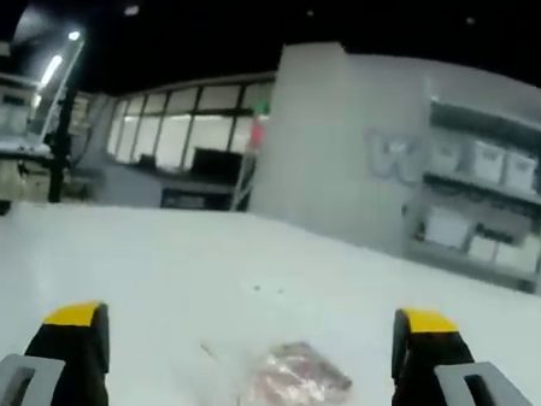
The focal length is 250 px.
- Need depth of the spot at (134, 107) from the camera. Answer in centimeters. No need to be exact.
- about 464 cm
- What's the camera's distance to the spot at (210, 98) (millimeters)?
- about 3922 mm
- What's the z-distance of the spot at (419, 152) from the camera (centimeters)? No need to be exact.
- about 214 cm
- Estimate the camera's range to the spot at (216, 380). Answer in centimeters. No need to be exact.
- about 17 cm
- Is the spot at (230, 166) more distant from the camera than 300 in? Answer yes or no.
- no
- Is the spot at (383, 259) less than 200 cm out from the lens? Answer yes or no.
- yes
